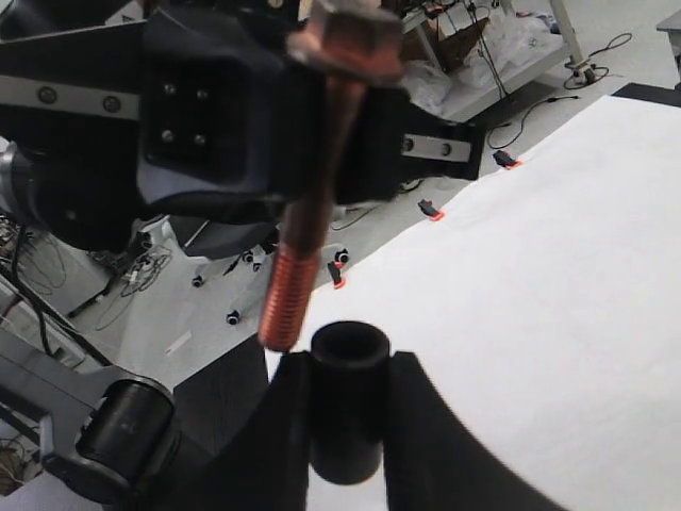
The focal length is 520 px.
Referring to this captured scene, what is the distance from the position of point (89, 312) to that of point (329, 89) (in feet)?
14.44

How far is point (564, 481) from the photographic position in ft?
1.23

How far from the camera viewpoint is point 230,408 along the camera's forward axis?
2.198 feet

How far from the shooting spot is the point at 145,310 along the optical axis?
11.264ft

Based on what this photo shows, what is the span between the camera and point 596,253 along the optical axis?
53.1 centimetres

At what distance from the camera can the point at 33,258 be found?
3.68 meters

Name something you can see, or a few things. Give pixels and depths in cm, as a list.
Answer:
- copper bolt (315, 182): 10.2 cm
- upright black sleeve (350, 410): 10.4 cm

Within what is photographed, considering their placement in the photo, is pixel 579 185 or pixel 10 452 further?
pixel 10 452

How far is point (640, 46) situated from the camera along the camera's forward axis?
2442 millimetres

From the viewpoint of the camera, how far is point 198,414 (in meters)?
0.70

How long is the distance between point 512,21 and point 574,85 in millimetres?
439

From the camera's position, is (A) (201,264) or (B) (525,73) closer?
(B) (525,73)

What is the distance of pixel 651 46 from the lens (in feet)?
7.81

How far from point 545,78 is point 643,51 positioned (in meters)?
0.47

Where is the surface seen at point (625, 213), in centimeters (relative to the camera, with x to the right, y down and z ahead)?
(29.2, -1.9, 55.4)

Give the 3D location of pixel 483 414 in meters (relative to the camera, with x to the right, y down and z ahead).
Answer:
(0.119, 0.157, 0.456)

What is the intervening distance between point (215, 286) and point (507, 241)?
8.789 ft

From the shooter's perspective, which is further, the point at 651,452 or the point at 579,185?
the point at 579,185
